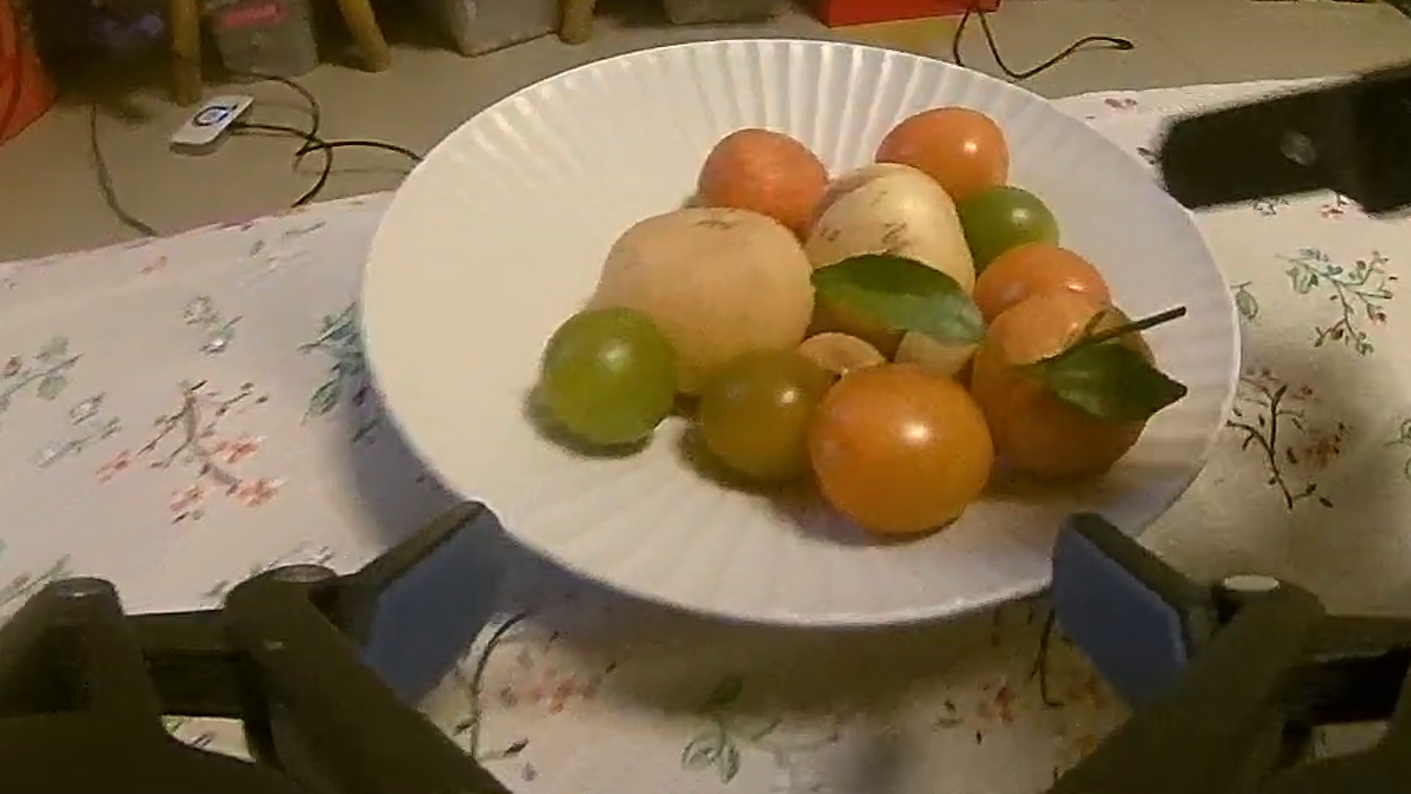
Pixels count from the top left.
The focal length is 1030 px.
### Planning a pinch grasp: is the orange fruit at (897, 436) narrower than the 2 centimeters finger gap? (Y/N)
N

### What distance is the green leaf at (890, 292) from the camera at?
19.6 centimeters

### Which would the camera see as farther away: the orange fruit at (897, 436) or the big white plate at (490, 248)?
the big white plate

